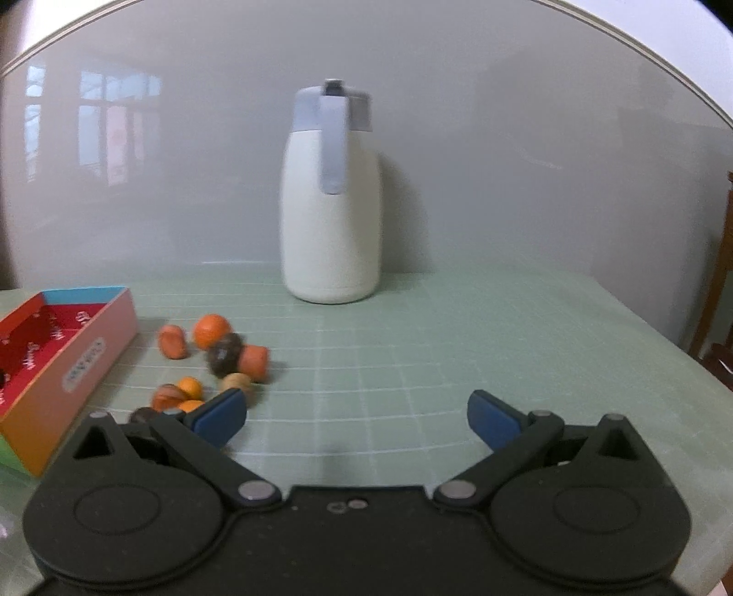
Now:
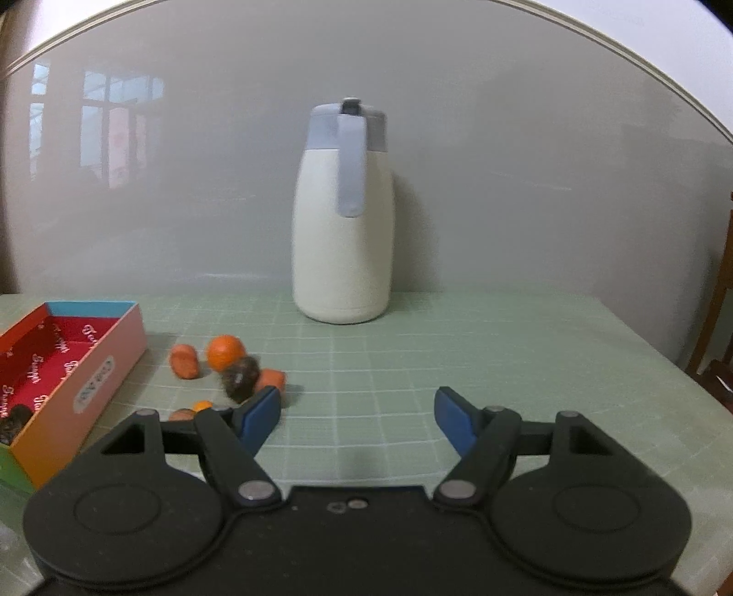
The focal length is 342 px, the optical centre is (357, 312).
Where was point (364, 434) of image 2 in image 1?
[346, 409]
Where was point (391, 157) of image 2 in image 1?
[379, 139]
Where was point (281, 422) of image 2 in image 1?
[265, 397]
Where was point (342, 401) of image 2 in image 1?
[326, 377]
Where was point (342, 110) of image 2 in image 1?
[325, 92]
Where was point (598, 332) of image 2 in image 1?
[594, 311]
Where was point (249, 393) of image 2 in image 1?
[231, 370]
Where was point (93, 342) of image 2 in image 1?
[84, 326]
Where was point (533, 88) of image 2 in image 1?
[521, 68]
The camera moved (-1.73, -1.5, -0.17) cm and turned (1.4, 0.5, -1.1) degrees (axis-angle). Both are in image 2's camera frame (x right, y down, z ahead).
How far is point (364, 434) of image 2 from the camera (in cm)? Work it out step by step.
Match in image 1: (346, 409)
Lens distortion: small
With the camera's turn undone = (346, 409) rotated by (-1.4, -0.5, 1.1) degrees = (341, 418)
Disparity in x = 341 − 364 = -23 px
Pixels from centre = 341 − 357 = -16 px
Depth = (focal length × move right − pixels from centre × move ahead) ÷ disparity = (342 × (-1.73) − (-16) × (-0.17)) ÷ (-23) = (-591.66 − 2.72) ÷ (-23) = -594.38 ÷ (-23) = 25.8 cm
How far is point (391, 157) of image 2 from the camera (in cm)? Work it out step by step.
Match in image 1: (379, 139)
Lens distortion: too large to triangulate
Depth by eye ≈ 46.3 cm
